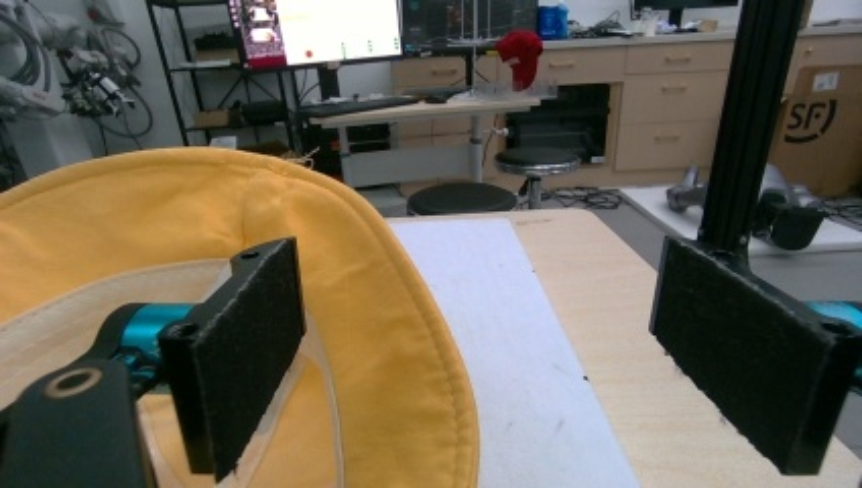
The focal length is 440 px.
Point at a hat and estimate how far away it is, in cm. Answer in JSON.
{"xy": [519, 47], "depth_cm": 152.6}
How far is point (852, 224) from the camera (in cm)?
204.1
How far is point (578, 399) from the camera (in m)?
0.219
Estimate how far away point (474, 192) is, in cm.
133.5
